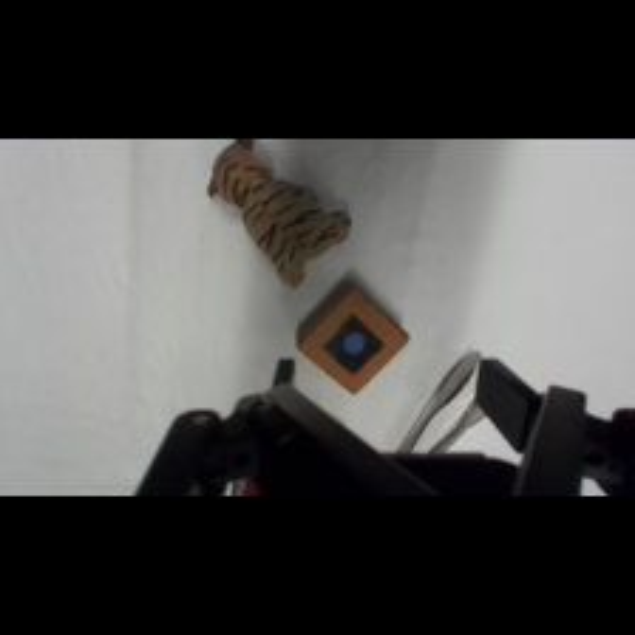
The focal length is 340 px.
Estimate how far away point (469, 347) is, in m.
0.428
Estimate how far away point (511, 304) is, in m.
0.417
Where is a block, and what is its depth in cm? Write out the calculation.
Pixel: (350, 335)
Opposite edges: (320, 368), (378, 310)
Apparent span = √((378 - 320)² + (368 - 310)²) = 82 px
Actual span ≈ 8.9 cm
Depth = focal length · actual span / apparent span = 340 · 8.9 / 82 = 36.9 cm
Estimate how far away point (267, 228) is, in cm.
30.0
